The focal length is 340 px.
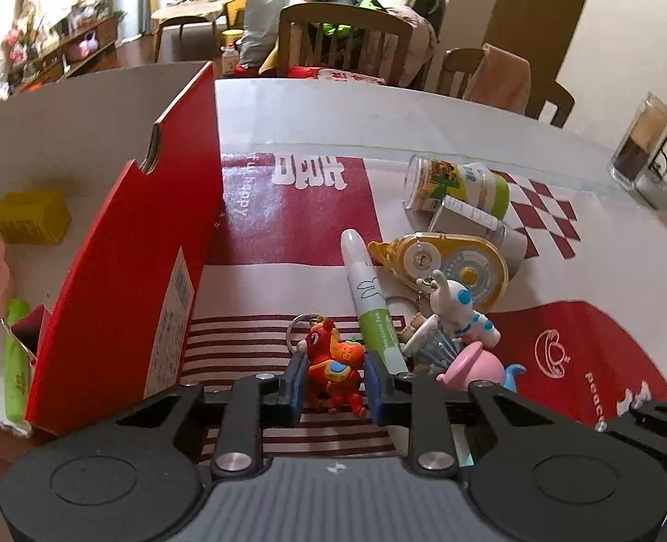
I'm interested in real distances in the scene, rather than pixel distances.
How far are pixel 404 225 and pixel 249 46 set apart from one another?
2.326 metres

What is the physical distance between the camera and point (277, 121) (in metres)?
0.343

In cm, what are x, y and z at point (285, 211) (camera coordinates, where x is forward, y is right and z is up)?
(25.3, -3.5, 4.4)

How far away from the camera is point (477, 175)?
244 mm

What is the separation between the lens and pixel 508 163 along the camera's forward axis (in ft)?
1.196

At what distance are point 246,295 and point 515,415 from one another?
16.3 centimetres

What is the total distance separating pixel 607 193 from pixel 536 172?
15.6cm

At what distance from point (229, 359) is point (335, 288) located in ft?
0.255

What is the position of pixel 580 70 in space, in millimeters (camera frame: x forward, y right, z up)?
(752, 790, 650)

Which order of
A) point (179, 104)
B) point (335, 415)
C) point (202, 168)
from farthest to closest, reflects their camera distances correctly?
point (202, 168) > point (335, 415) > point (179, 104)

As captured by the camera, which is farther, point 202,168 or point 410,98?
point 410,98

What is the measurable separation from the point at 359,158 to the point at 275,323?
187mm

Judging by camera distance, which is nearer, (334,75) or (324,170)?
(324,170)

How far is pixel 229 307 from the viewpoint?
19.6 centimetres

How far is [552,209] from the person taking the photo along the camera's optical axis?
0.314m

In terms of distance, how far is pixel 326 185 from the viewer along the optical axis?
0.914ft

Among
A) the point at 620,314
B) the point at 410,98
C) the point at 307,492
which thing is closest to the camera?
the point at 307,492

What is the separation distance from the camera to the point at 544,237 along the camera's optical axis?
0.265 metres

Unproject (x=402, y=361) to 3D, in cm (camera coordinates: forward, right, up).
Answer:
(16.7, 3.5, -4.5)

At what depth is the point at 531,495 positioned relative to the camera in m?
0.043

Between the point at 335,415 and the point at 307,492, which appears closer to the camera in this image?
the point at 307,492

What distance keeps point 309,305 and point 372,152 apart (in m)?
0.191

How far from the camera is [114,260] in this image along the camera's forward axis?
0.311 feet
